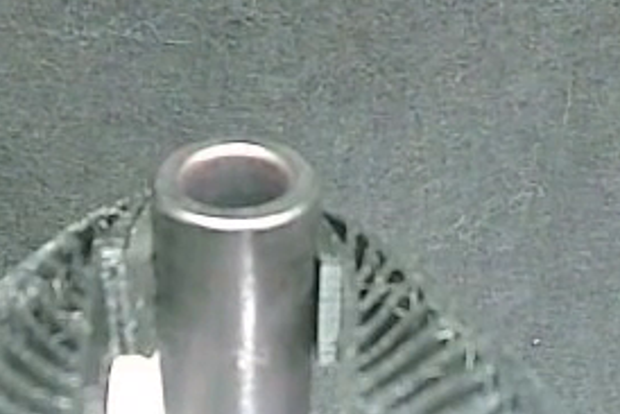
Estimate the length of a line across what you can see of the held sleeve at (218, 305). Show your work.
Real size ≈ 1.9 cm
Opposite edges: (157, 309), (317, 301)
Size in pixels = sqrt((317 - 157)^2 + (309 - 301)^2) = 160 px
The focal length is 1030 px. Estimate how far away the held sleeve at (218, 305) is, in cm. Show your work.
Depth = focal length * real size / size in pixels = 1030 * 1.9 / 160 = 12.2 cm
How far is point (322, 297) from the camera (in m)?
0.125
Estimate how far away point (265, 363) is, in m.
0.123
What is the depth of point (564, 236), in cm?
24.7
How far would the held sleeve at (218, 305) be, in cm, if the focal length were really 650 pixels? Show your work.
Depth = focal length * real size / size in pixels = 650 * 1.9 / 160 = 7.7 cm
